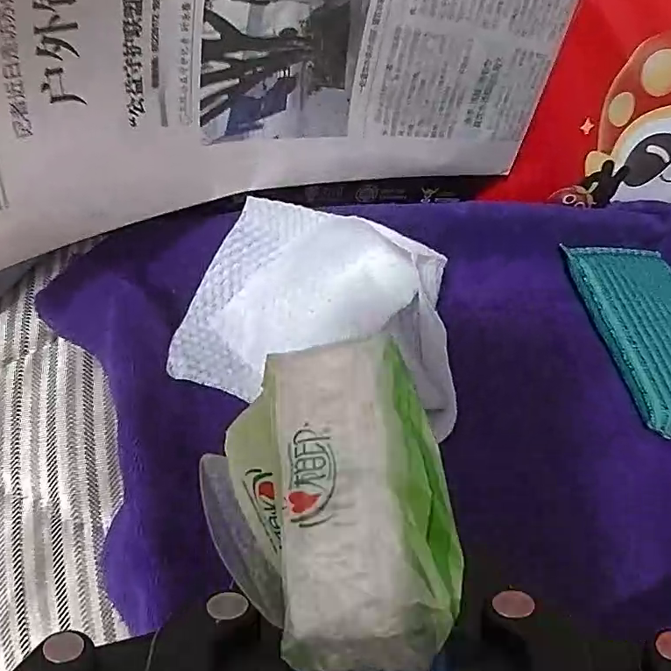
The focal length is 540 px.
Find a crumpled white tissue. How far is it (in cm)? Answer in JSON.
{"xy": [296, 292], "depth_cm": 19.3}
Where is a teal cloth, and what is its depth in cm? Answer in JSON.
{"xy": [654, 335], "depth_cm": 25.3}
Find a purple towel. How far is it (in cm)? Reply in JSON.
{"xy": [560, 503], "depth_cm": 20.5}
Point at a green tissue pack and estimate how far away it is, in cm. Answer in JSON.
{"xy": [349, 503], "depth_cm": 7.8}
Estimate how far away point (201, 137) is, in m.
0.179
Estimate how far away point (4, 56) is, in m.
0.113
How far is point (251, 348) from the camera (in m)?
0.190
